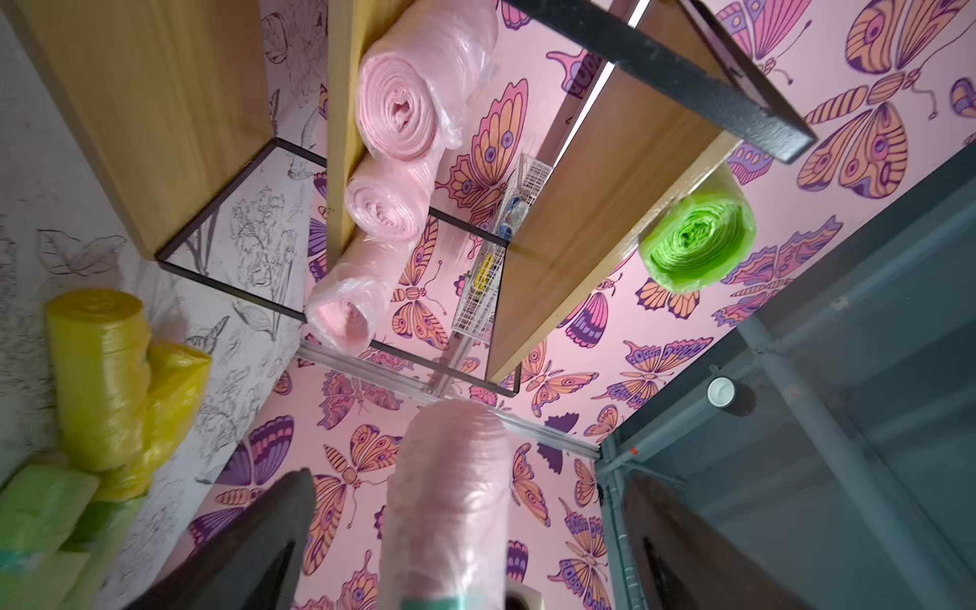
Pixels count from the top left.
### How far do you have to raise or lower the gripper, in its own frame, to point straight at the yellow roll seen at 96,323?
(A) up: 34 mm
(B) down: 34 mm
(B)

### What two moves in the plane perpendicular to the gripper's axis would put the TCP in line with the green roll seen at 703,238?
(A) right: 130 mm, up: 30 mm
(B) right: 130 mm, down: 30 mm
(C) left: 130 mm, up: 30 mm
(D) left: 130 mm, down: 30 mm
(A)

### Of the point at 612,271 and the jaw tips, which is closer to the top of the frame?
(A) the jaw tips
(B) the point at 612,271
(B)

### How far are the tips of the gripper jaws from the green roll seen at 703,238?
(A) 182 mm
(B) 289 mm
(A)

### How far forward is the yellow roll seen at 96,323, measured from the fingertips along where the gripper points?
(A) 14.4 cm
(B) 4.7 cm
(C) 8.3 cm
(A)

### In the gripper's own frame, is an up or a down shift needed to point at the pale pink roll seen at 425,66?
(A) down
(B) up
(B)

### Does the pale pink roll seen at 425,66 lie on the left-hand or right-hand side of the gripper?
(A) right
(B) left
(B)

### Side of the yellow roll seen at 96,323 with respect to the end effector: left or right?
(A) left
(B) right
(A)

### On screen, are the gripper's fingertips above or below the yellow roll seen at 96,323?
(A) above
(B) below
(B)

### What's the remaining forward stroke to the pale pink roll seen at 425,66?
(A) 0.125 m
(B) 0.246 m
(A)

